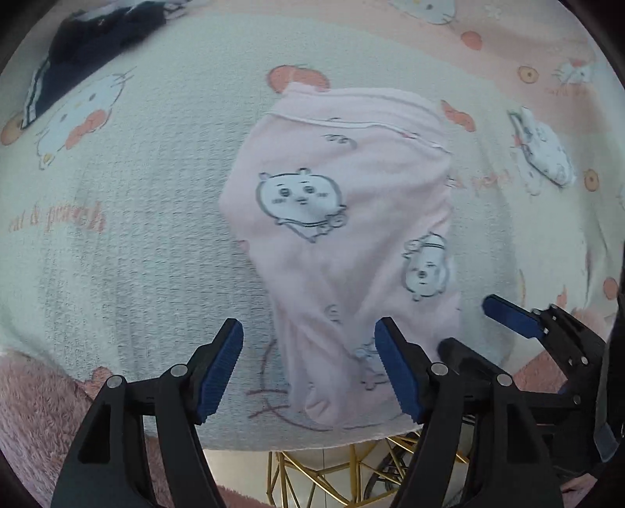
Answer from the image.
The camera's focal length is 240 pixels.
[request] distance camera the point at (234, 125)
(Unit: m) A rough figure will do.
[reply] 0.18
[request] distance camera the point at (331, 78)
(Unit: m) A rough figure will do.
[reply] 0.20
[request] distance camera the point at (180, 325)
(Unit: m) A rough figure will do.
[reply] 0.15
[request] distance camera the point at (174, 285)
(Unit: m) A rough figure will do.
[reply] 0.15
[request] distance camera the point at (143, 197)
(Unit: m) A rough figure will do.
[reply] 0.16
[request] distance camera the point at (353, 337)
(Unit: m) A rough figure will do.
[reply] 0.15
